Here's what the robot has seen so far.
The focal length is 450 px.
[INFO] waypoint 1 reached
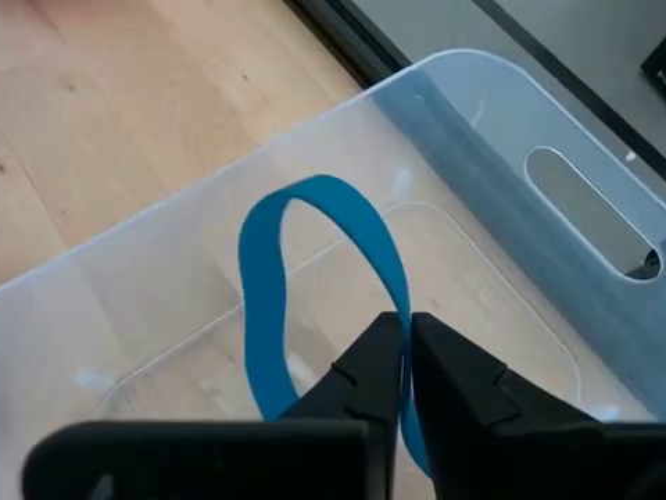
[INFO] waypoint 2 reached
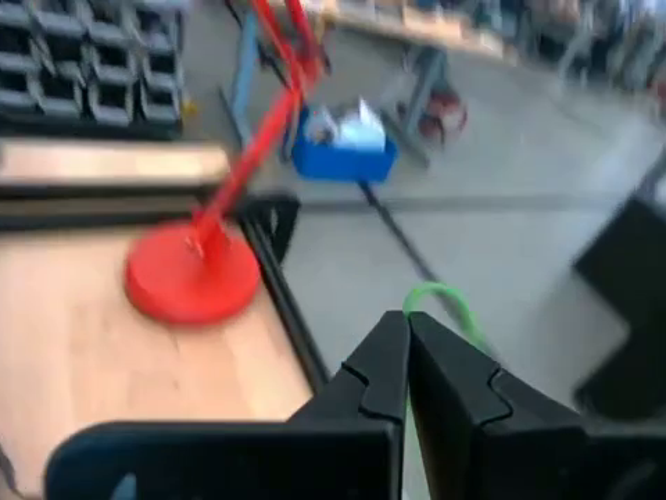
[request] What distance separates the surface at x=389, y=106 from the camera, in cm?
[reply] 318.0 cm
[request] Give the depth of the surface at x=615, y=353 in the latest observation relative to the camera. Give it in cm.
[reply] 150.1 cm
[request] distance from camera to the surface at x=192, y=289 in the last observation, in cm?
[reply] 48.3 cm
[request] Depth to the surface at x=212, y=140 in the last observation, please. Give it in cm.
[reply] 221.4 cm
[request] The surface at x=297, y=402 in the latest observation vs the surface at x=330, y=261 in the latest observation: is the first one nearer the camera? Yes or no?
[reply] Yes
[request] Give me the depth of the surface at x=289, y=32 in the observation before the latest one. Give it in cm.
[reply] 25.0 cm
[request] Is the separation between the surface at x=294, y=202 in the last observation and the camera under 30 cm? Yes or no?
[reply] No
